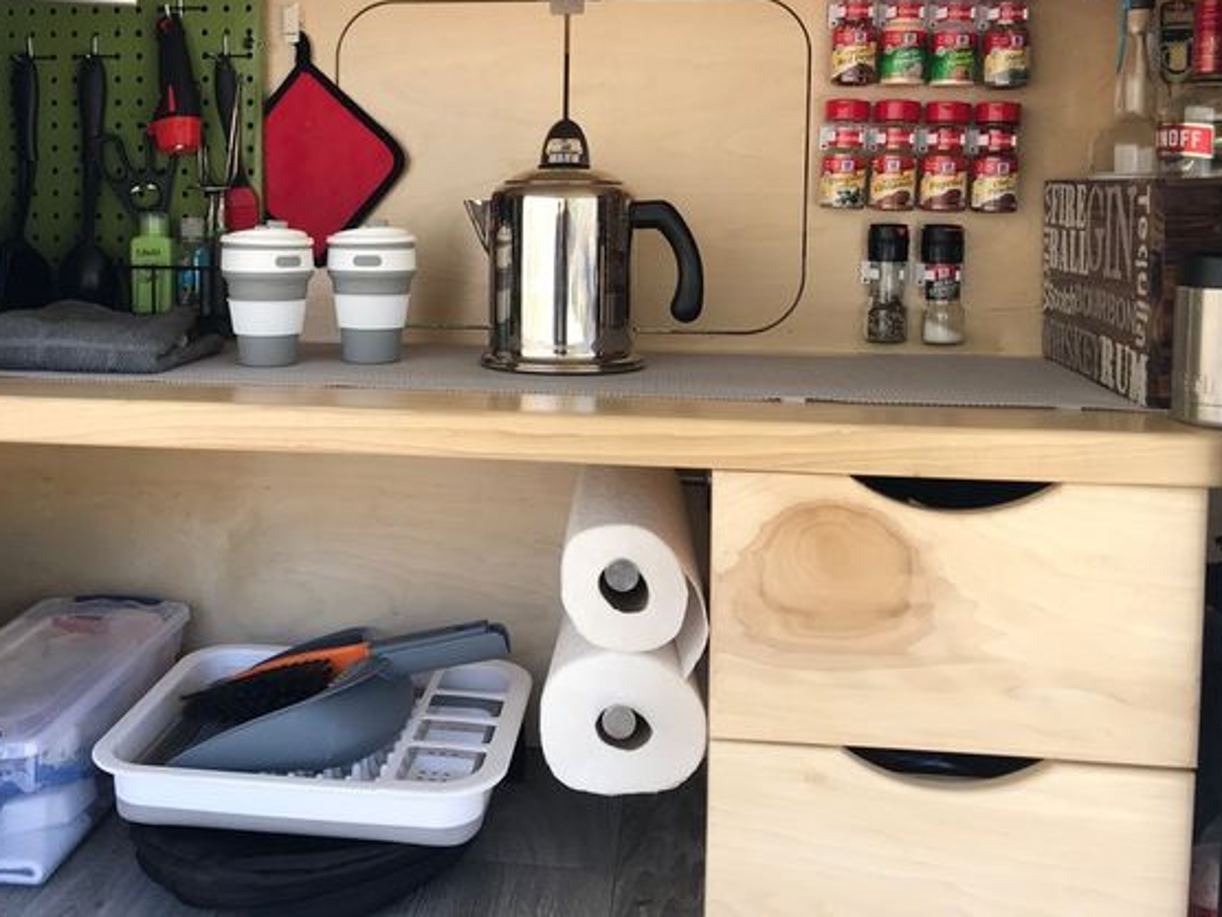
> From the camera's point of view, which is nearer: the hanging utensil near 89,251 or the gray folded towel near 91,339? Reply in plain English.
The gray folded towel.
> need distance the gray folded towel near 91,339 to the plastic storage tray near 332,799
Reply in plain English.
roughly 1.5 ft
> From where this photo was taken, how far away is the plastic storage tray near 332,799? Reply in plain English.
5.5 ft from the camera.
